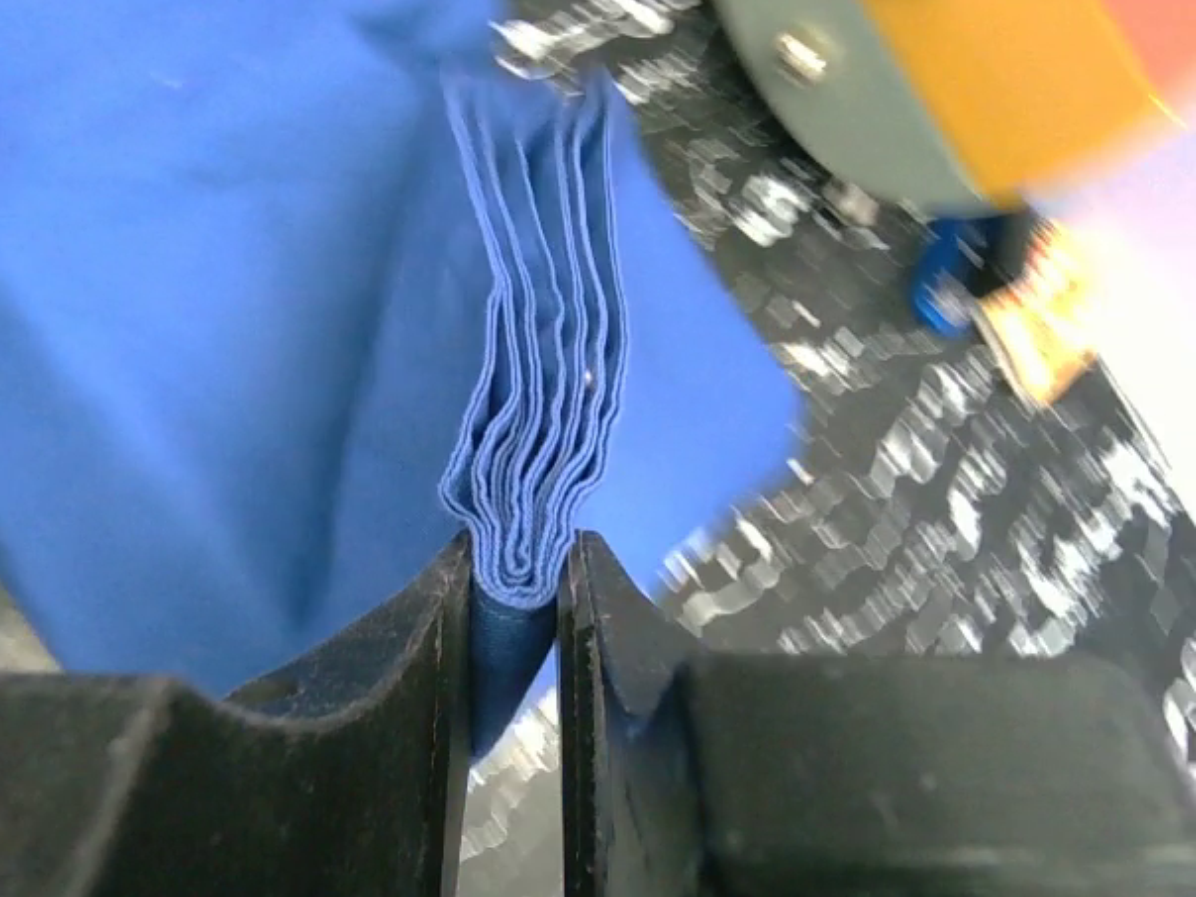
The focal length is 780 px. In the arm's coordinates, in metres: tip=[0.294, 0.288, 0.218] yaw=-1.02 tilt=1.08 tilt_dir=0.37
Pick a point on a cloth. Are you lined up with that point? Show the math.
Cloth: pixel (305, 298)
Spot straight below the gripper: (521, 542)
Gap right in the image ≈ -0.038 m
Gap up in the image ≈ 0.094 m
Image right, in the arm's axes = (cos(yaw), sin(yaw)) = (cos(-1.02), sin(-1.02)) = (0.523, -0.852)
Image up, in the arm's axes = (-sin(yaw), cos(yaw)) = (0.852, 0.523)
Move = gap right · image right + gap up · image up = -0.038 · (0.523, -0.852) + 0.094 · (0.852, 0.523) = (0.060, 0.082) m
Goal = tip + move = (0.294, 0.288) + (0.060, 0.082) = (0.354, 0.370) m
Distance to move = √(0.060² + 0.082²) = 0.102 m
Lined up (within 0.02 m)? 0.102 ≥ 0.02, so no
